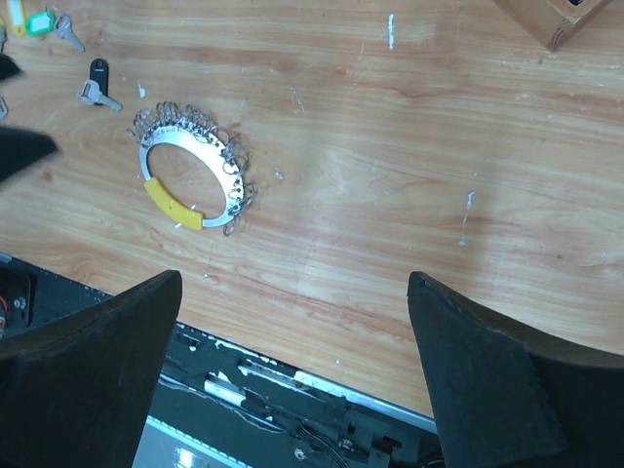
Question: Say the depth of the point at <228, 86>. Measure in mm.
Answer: It's about 348 mm away.

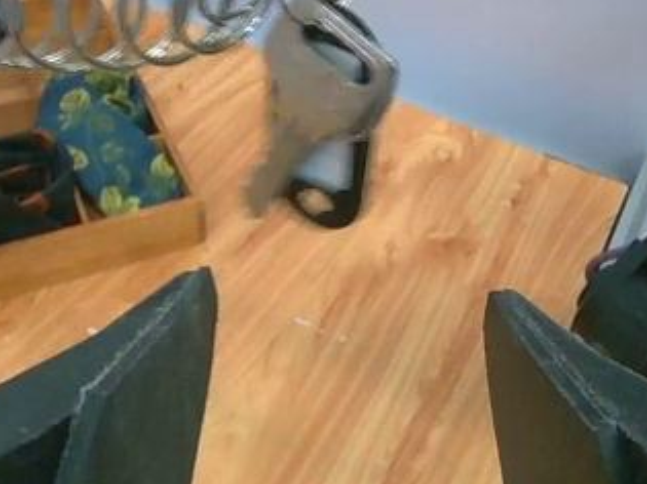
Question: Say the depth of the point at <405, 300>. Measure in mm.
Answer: It's about 626 mm away.

